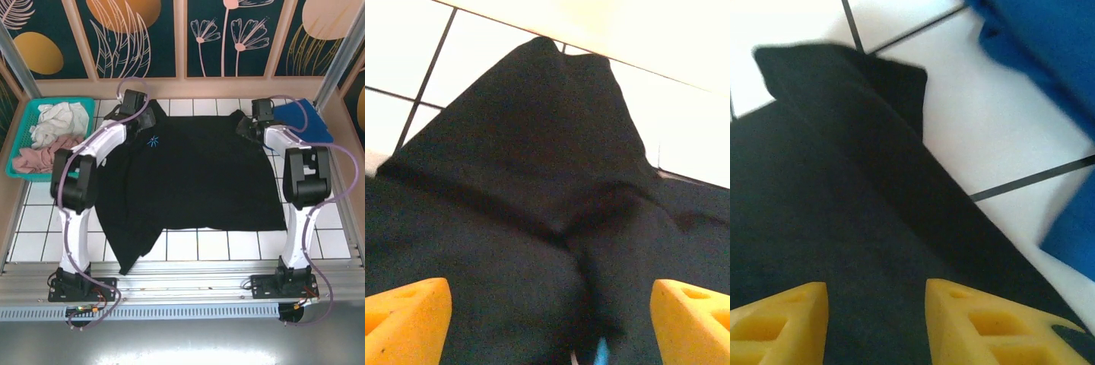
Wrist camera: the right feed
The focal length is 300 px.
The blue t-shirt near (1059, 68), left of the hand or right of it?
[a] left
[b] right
[b]
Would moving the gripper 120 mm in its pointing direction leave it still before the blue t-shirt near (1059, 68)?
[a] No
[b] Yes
[a]
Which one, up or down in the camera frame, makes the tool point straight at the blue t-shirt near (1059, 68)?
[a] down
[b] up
[b]
